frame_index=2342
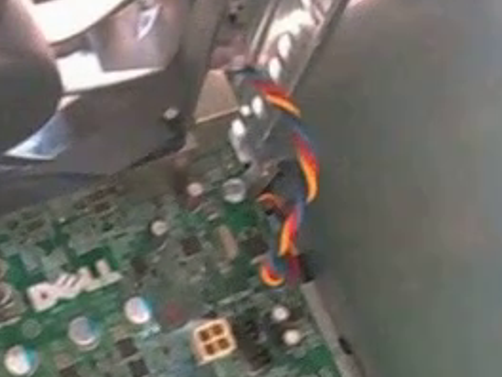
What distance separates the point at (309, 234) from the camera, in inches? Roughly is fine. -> 10 inches
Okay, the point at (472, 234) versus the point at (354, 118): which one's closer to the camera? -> the point at (472, 234)
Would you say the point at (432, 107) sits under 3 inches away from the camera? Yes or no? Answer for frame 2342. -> no
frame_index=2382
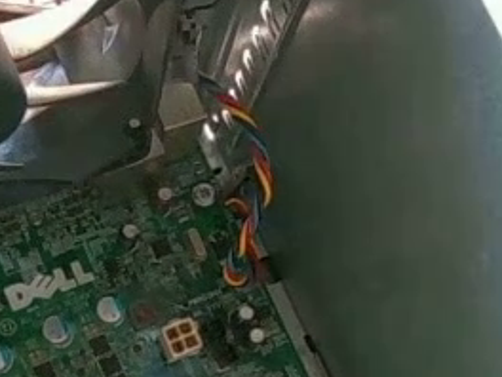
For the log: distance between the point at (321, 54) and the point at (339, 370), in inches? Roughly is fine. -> 4 inches
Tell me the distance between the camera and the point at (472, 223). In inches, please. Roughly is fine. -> 6 inches
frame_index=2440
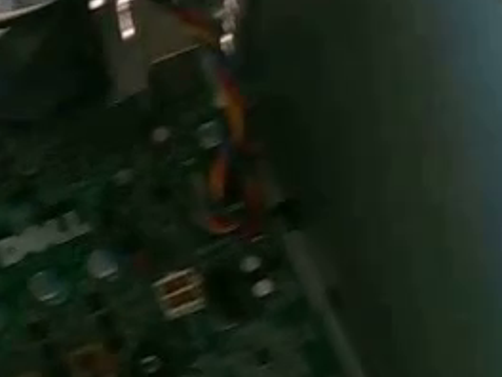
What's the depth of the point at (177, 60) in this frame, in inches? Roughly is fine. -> 9 inches
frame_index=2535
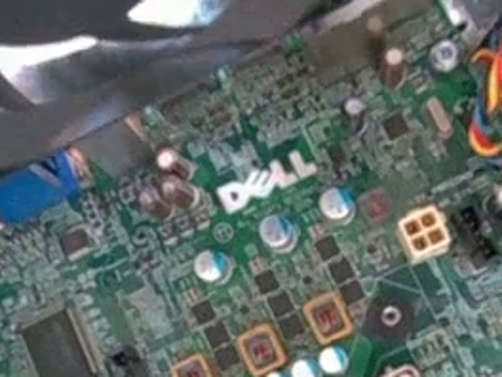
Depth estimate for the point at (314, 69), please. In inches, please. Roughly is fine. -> 8 inches
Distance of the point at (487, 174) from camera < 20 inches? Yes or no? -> yes
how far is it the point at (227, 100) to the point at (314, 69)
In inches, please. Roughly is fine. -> 1 inch
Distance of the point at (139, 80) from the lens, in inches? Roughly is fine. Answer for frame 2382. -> 7 inches
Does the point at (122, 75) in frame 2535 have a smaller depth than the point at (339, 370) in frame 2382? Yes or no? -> yes
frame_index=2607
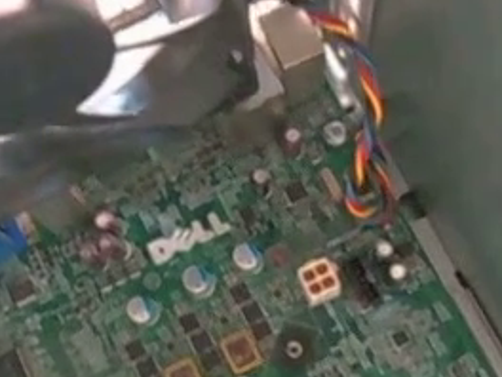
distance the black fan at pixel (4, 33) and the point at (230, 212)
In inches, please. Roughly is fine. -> 5 inches
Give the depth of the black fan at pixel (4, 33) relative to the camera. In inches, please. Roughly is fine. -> 5 inches
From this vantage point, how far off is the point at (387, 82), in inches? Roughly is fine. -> 9 inches
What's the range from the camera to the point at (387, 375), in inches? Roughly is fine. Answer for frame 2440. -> 8 inches
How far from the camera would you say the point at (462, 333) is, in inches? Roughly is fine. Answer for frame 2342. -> 7 inches
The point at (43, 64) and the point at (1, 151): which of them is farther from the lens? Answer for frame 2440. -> the point at (1, 151)
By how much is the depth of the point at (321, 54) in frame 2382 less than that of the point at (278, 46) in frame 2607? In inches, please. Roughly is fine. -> 2 inches
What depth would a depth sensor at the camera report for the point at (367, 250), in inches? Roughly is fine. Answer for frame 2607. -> 9 inches
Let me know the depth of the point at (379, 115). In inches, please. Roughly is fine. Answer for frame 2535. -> 8 inches
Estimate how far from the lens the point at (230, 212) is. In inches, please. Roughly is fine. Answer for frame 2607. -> 10 inches
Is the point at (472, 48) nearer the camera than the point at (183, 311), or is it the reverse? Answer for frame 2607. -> the point at (472, 48)
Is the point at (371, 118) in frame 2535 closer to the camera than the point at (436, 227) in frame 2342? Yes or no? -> no
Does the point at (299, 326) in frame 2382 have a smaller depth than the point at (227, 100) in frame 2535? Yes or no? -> no
